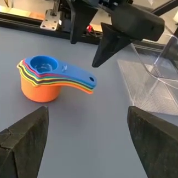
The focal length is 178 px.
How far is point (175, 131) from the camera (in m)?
0.072
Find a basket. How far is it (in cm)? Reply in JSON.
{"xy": [170, 81], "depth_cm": 29.7}
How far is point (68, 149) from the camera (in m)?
0.276
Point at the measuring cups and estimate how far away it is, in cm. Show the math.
Pixel: (46, 80)
Edge pixels: (20, 83), (85, 71)
Apparent span = √((85 - 20)² + (83 - 71)²) = 66 px
True span ≈ 12.0 cm
Depth = focal length × true span / apparent span = 178 × 12.0 / 66 = 32.4 cm
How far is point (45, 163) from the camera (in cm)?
25.3
